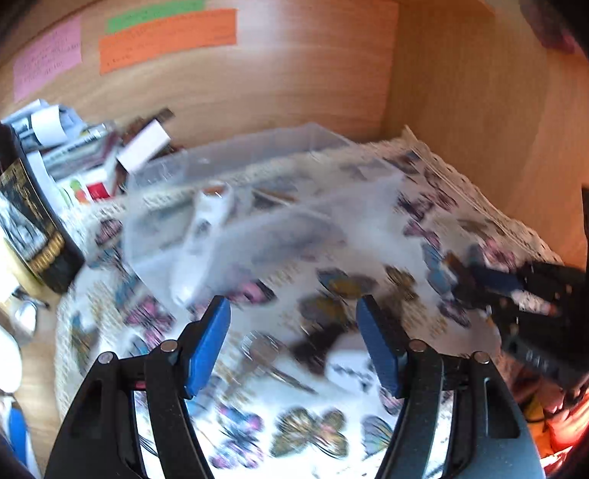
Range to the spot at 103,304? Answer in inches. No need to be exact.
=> about 7 in
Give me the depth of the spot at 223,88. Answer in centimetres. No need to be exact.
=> about 29 cm
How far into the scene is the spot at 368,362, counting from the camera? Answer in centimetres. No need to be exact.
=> about 12 cm
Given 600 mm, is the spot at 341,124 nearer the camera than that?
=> yes
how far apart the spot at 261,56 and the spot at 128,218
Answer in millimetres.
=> about 304 mm
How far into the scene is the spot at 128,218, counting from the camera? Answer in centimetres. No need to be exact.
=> about 15 cm
